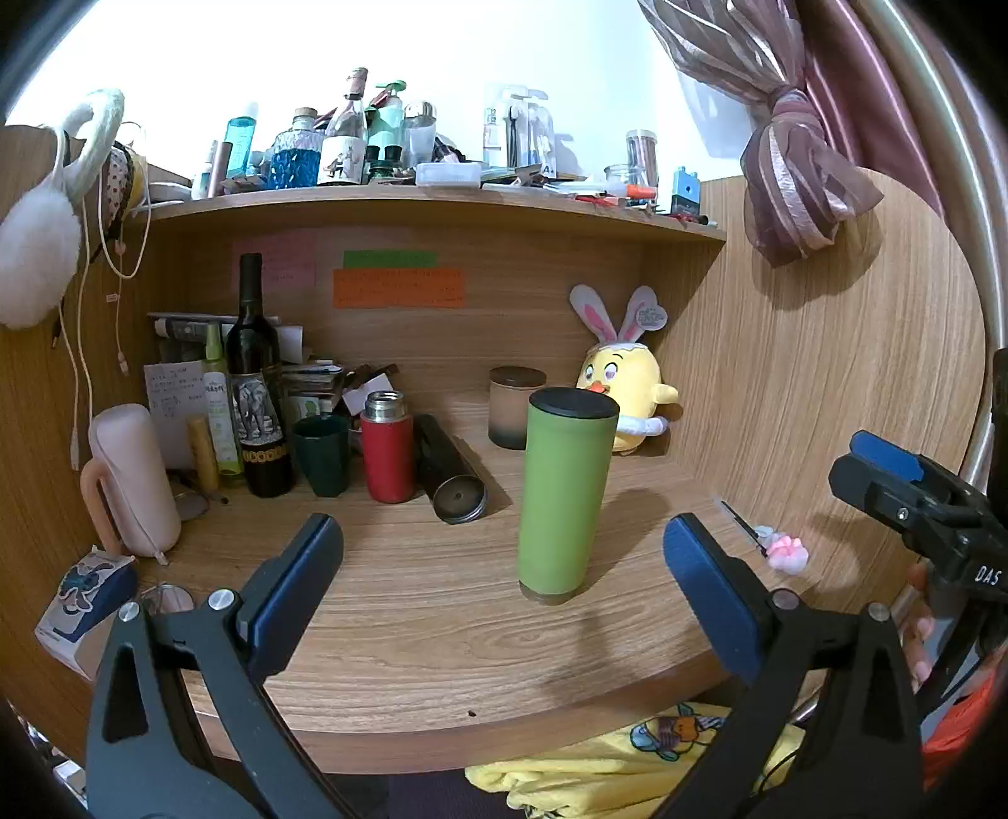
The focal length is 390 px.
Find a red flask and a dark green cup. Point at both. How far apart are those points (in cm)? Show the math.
Red flask: pixel (386, 424), depth ≈ 40.6 cm
Dark green cup: pixel (331, 479), depth ≈ 42.7 cm
Gap in the image plane ≈ 10.5 cm
Depth gap = 42.7 − 40.6 = 2.1 cm
Total distance = √(gap in the image plane² + depth gap²) = √(10.5² + 2.1²) = 10.7 cm
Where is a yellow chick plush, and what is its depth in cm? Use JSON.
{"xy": [621, 368], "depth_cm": 56.6}
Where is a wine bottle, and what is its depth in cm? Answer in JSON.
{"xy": [253, 345], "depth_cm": 36.3}
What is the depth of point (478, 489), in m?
0.422
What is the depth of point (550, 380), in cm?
68.4
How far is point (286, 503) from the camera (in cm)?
40.8
